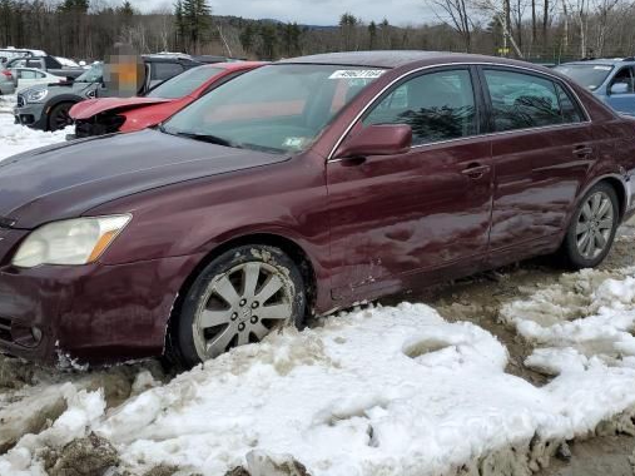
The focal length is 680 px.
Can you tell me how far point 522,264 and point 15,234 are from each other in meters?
3.71

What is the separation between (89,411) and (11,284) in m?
0.62

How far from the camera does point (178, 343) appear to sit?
10.2 feet

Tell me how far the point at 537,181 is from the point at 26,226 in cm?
311

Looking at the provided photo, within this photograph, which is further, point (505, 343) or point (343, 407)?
point (505, 343)

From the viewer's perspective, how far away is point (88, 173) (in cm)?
331

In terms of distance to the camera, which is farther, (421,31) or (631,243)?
(421,31)

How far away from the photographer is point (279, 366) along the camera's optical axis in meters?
3.13

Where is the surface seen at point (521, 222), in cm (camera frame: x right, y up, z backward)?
(131, 10, -443)

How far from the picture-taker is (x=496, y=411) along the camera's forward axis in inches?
114

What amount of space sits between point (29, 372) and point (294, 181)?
156 cm

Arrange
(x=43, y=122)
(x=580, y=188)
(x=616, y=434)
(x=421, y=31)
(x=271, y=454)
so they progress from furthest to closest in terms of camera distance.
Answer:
1. (x=421, y=31)
2. (x=43, y=122)
3. (x=580, y=188)
4. (x=616, y=434)
5. (x=271, y=454)

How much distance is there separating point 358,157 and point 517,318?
1.40 meters

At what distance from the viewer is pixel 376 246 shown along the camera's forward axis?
3651mm

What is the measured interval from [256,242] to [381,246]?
30.1 inches

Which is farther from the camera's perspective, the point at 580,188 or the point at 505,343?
the point at 580,188

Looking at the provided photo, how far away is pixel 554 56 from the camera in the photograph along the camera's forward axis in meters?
30.2

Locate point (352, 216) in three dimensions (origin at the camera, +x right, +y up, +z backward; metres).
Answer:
(0.18, 0.11, -3.52)

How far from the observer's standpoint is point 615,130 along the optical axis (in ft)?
16.8

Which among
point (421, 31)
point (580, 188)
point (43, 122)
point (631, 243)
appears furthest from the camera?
point (421, 31)

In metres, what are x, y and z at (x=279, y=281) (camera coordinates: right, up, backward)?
(-0.18, -0.21, -3.34)

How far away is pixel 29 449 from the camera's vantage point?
98.1 inches

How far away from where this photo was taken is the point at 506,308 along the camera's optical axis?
13.8 feet
